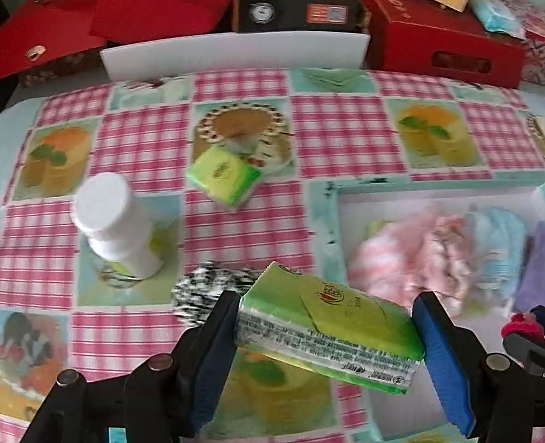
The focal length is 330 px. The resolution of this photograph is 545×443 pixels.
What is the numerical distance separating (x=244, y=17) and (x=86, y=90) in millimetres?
244

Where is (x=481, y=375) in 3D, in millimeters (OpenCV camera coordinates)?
(50, 39, 63)

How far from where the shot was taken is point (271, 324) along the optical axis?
0.328 feet

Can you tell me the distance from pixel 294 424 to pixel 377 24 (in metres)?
0.569

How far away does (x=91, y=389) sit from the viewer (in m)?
0.072

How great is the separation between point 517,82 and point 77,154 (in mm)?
770

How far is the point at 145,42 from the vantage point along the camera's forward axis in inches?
15.91

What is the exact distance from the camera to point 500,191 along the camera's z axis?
0.322 meters

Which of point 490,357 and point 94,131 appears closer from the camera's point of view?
point 490,357

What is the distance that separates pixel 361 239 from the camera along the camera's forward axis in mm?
304

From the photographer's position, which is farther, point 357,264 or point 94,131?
point 94,131

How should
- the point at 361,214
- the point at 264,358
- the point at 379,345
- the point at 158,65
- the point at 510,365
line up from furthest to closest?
the point at 158,65 → the point at 361,214 → the point at 264,358 → the point at 379,345 → the point at 510,365

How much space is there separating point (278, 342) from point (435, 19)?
59.2 centimetres

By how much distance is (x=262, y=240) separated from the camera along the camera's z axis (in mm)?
309

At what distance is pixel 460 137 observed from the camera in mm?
370

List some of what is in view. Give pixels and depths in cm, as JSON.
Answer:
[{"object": "black-and-white scrunchie", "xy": [202, 290], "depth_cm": 25.4}, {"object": "white bottle", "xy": [116, 225], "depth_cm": 21.1}, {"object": "green tissue pack", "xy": [327, 327], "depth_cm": 9.8}, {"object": "white tray", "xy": [435, 195], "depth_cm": 32.0}, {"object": "counter", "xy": [343, 122], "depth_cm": 37.3}]

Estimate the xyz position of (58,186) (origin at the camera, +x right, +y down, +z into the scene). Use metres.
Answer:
(-0.252, -0.038, 0.329)

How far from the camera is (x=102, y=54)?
15.97 inches
